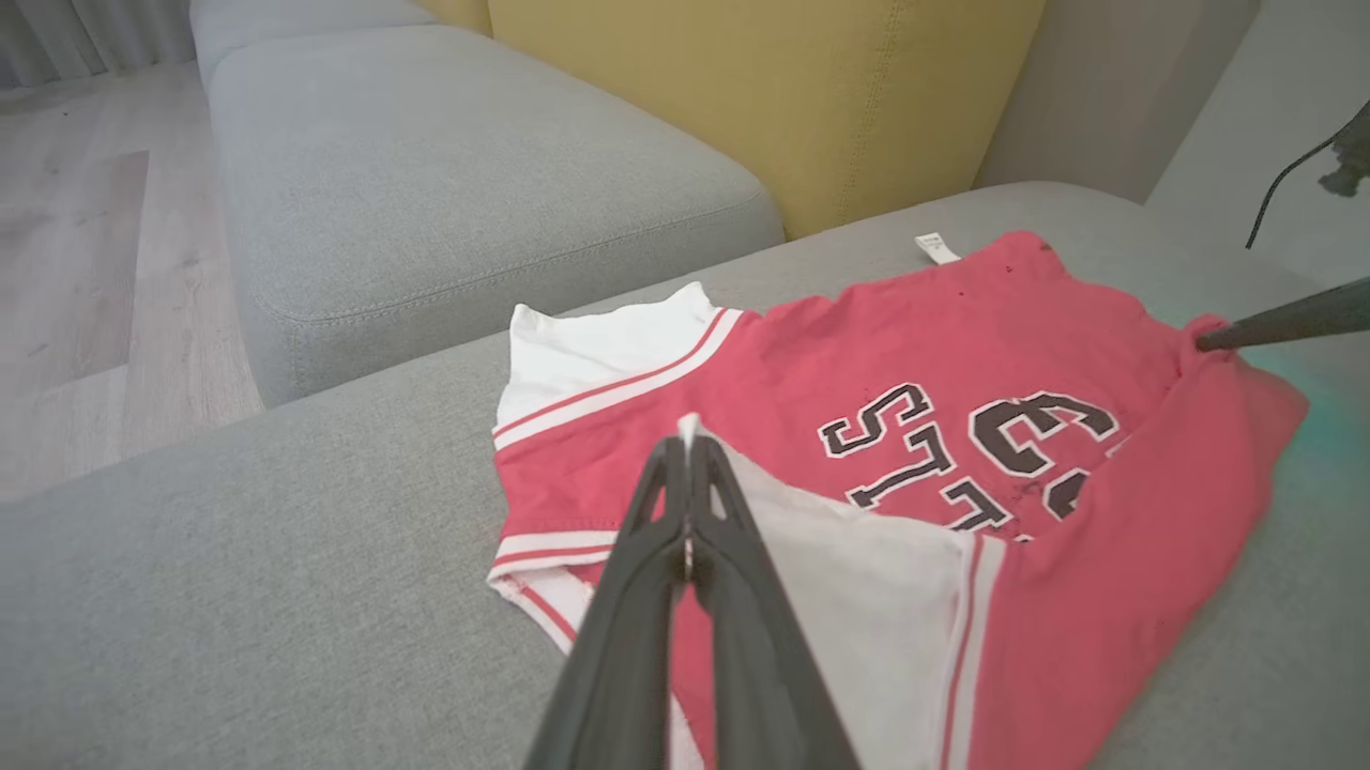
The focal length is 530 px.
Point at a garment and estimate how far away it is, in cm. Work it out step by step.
Position in the image: (972, 399)
Edge pixels: (511, 326), (1201, 602)
Size in the image = √((1201 - 511)² + (602 - 326)²) = 743 px
Actual size ≈ 36.2 cm
Depth = focal length · actual size / size in the image = 530 · 36.2 / 743 = 25.8 cm
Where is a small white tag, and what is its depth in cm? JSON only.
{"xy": [929, 242], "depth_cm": 40.6}
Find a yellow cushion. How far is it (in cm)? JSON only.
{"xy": [843, 92], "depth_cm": 56.0}
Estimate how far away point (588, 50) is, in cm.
90.8
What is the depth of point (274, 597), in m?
0.201
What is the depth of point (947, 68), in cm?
55.6
